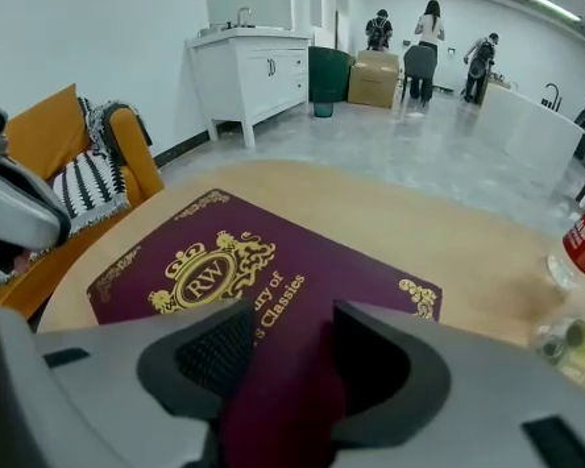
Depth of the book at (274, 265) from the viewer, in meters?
Approx. 0.129 meters
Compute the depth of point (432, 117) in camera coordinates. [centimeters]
Approx. 182.8 centimeters
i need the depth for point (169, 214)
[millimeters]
Approx. 249 millimeters
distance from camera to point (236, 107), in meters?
Approx. 1.162 meters
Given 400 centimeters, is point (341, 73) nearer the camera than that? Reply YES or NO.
YES
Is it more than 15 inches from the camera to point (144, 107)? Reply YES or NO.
YES
